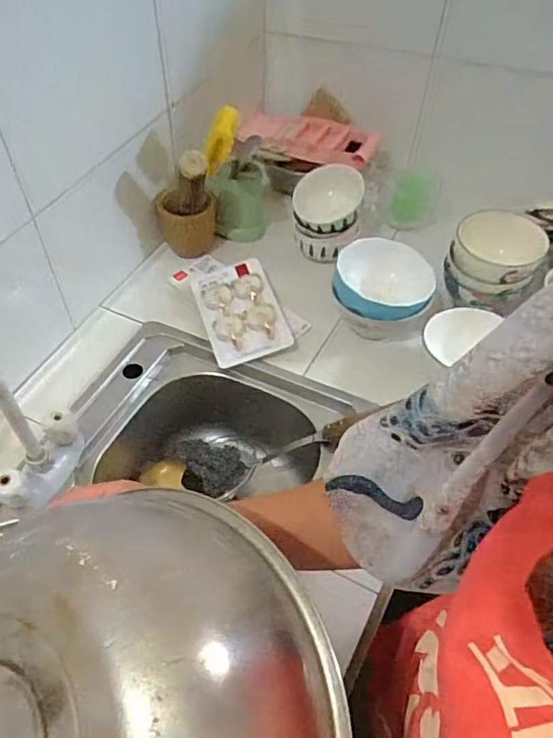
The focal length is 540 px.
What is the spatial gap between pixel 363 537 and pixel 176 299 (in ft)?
2.073

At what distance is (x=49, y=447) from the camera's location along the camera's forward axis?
674mm

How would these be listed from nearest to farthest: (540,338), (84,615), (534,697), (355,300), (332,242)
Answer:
1. (534,697)
2. (84,615)
3. (540,338)
4. (355,300)
5. (332,242)

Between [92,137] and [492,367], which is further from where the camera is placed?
[92,137]

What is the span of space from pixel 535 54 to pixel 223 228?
59.5cm

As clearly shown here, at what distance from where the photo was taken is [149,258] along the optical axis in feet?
3.093

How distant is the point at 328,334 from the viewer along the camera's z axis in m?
0.855

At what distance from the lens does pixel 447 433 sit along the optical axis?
0.350 m

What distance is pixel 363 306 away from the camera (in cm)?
78.8

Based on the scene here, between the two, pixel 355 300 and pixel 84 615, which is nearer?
pixel 84 615

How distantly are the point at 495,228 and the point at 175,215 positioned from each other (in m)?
0.495

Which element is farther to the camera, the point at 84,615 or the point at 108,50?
the point at 108,50

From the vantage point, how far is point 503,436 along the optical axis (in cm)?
29.6

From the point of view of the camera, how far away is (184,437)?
0.875 m

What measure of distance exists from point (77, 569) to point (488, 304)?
72.8 centimetres

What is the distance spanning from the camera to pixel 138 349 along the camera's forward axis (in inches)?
32.89

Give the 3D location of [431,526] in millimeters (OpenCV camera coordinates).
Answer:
(98, 101, 349)

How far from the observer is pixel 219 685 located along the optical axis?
28.4 centimetres

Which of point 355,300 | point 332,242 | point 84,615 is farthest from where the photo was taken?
point 332,242

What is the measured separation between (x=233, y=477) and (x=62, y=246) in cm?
49.8

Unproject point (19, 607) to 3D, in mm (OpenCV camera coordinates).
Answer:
(-142, 131, 274)

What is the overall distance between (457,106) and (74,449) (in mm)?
877

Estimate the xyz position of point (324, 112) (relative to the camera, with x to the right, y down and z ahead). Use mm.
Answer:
(89, -505, 1187)
